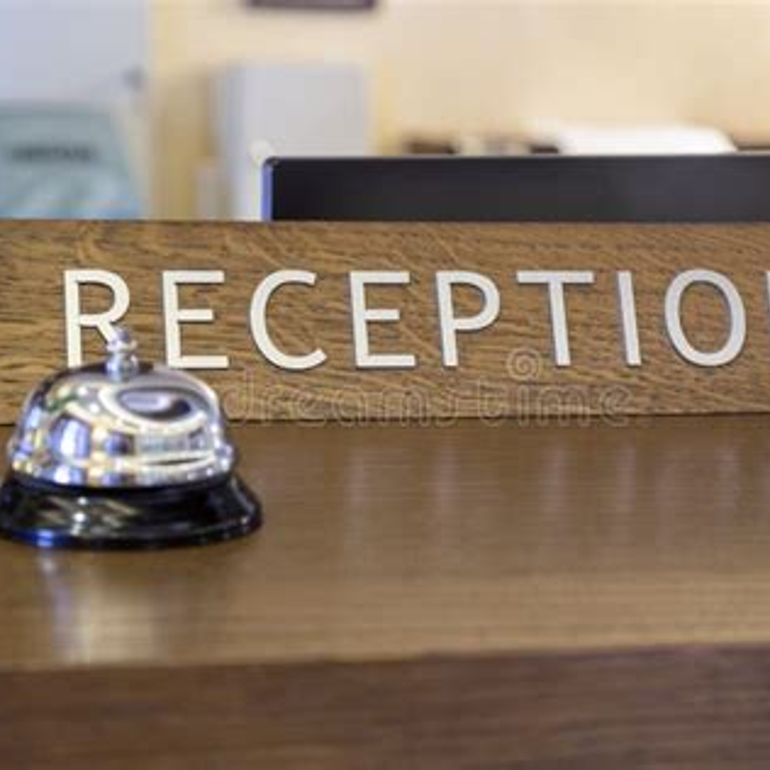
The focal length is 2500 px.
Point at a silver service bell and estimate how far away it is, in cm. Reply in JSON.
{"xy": [120, 461], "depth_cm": 75.3}
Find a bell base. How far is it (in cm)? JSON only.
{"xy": [118, 515], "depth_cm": 76.1}
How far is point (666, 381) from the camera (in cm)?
99.6
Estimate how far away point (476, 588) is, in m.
0.74
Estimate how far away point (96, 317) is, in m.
0.95
